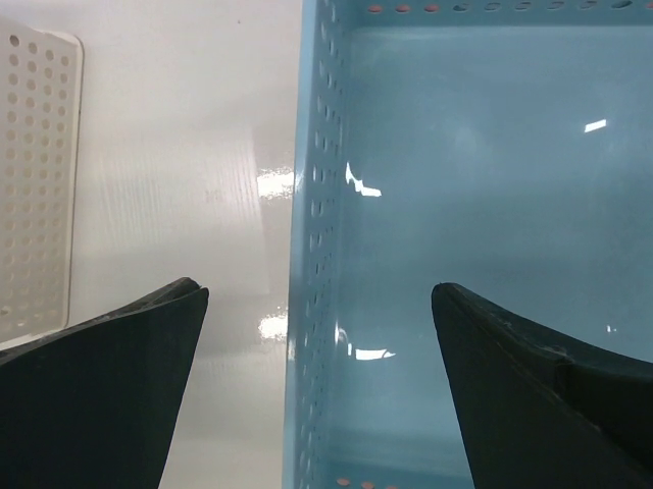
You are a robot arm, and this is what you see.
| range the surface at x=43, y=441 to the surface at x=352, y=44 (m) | 0.222 |
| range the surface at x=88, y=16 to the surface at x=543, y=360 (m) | 0.426 |
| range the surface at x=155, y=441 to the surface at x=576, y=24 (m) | 0.272 |
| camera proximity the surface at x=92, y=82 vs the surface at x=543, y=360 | surface at x=543, y=360 |
